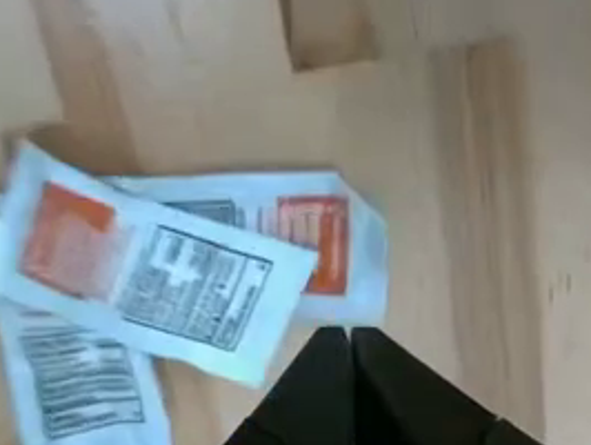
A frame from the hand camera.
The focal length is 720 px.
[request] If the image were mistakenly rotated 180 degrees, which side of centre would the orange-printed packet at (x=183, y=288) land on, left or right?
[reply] right
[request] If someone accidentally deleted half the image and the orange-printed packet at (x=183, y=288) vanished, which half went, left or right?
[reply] left
